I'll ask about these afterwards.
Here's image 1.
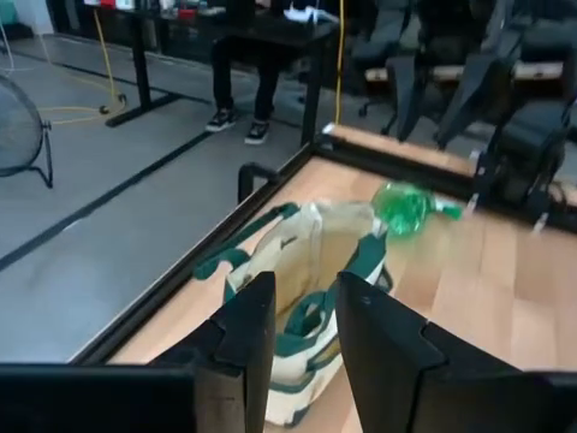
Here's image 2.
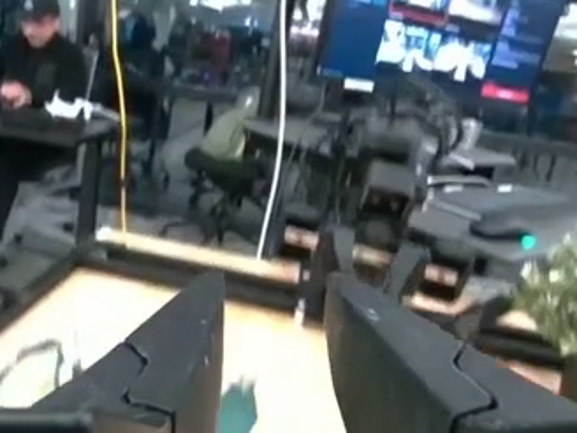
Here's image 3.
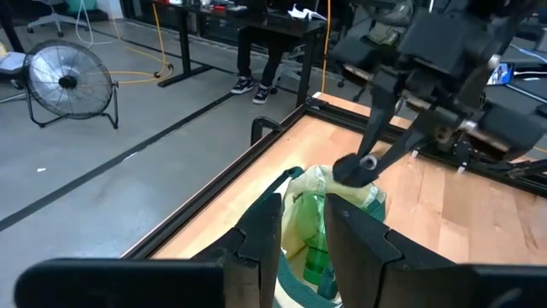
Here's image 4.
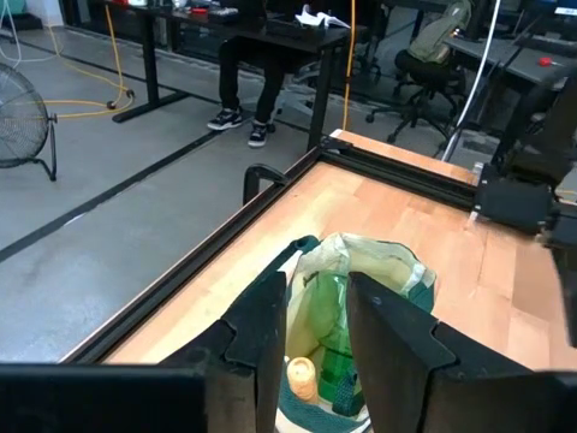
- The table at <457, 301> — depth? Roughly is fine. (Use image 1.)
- approx. 53cm
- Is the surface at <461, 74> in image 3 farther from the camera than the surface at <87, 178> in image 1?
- no
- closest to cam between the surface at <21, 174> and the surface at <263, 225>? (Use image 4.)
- the surface at <263, 225>
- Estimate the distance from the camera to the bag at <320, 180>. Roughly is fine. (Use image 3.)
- approx. 35cm
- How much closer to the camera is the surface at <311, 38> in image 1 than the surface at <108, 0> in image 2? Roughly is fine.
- 145cm
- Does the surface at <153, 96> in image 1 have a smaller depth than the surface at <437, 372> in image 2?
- no
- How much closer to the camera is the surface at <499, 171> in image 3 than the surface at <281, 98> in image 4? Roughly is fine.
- 264cm
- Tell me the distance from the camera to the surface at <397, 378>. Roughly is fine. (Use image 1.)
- approx. 7cm
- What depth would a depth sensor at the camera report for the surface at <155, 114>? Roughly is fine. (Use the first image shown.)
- approx. 306cm
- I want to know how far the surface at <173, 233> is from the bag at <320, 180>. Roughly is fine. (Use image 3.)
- approx. 26cm
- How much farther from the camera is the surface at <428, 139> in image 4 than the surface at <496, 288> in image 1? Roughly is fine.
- 256cm
